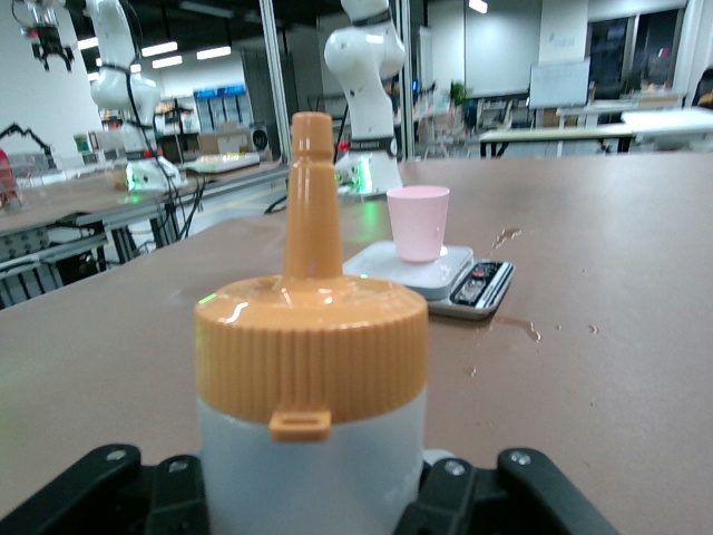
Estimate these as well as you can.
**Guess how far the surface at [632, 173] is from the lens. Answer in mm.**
1145 millimetres.

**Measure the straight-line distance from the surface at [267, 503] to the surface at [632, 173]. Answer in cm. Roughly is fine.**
134 centimetres.

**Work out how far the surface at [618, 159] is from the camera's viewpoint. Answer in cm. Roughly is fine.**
138 centimetres.

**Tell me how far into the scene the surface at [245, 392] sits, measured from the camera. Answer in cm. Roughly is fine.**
8 centimetres.

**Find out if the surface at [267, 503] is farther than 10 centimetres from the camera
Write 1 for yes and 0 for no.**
0

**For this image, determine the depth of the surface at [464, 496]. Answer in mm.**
100 millimetres.

